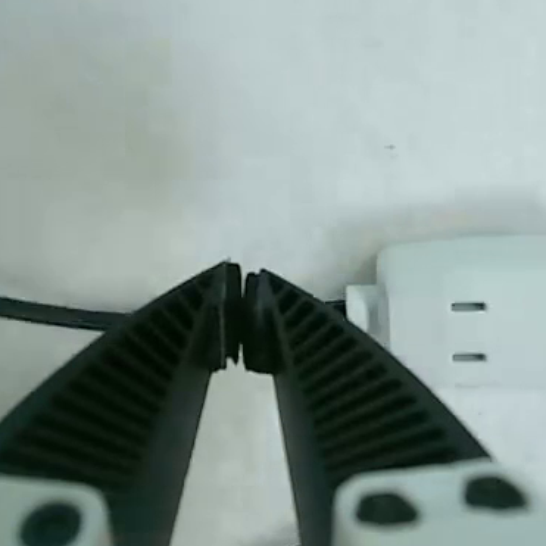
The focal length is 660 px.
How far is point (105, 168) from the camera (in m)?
0.156
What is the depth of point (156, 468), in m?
0.091
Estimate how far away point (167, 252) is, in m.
0.161
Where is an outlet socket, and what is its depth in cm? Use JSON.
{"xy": [495, 314], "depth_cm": 14.8}
